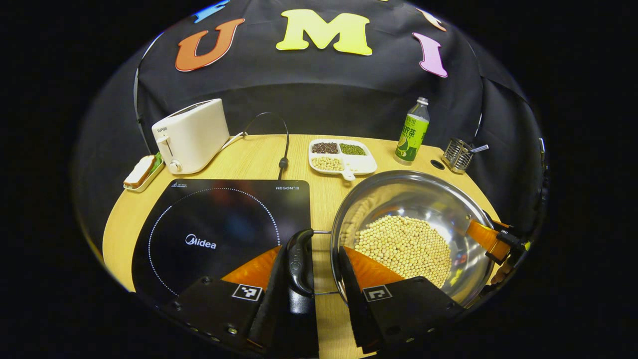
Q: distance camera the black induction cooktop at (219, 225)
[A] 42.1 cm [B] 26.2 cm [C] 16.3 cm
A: C
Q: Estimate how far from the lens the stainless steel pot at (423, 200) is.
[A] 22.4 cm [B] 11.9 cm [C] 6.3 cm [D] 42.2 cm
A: A
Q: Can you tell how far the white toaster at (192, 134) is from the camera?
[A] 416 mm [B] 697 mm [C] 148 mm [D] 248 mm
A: D
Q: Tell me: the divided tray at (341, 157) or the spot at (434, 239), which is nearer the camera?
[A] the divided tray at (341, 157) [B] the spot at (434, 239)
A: B
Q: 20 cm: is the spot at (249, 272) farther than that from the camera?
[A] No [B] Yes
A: A
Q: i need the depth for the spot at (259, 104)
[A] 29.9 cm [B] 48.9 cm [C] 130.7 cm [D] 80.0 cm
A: B
